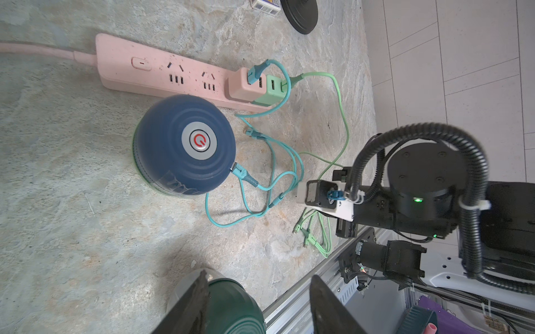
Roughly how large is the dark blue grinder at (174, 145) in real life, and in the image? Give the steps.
Actual size ≈ 8.2 cm
Edge pixels: (133, 150), (234, 140)
Size in the image = √((234 - 133)² + (150 - 140)²) = 101 px
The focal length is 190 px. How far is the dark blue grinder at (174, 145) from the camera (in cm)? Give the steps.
Distance from the camera = focal length · actual size / size in the image = 190 · 8.2 / 101 = 15.4 cm
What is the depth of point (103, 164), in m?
0.201
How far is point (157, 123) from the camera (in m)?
0.137
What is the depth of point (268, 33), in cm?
35.7
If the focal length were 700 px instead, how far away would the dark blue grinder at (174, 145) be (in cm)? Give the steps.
Distance from the camera = focal length · actual size / size in the image = 700 · 8.2 / 101 = 56.8 cm
